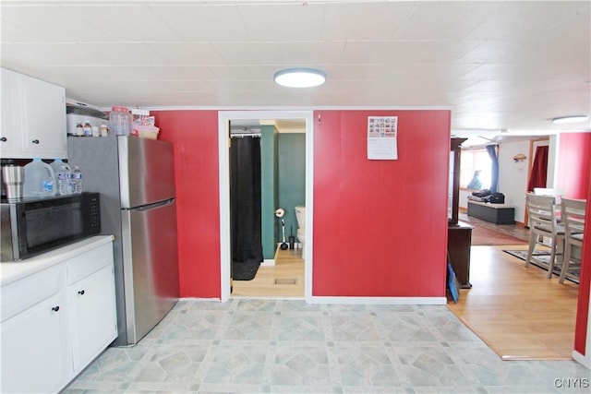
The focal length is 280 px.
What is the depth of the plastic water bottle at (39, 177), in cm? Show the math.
Endpoints: (39, 158), (39, 196)
True span ≈ 26.4 cm
Apparent span = 196 − 158 = 38 px
Depth = focal length × true span / apparent span = 280 × 26.4 / 38 = 194.5 cm
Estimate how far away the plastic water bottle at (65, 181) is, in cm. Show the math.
Endpoints: (63, 163), (65, 194)
True span ≈ 22.2 cm
Apparent span = √((65 − 63)² + (194 − 163)²) = 31 px
Depth = focal length × true span / apparent span = 280 × 22.2 / 31 = 200.5 cm
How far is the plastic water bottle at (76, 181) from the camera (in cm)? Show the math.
Endpoints: (77, 166), (76, 193)
True span ≈ 20.4 cm
Apparent span = √((77 − 76)² + (193 − 166)²) = 27 px
Depth = focal length × true span / apparent span = 280 × 20.4 / 27 = 211.6 cm
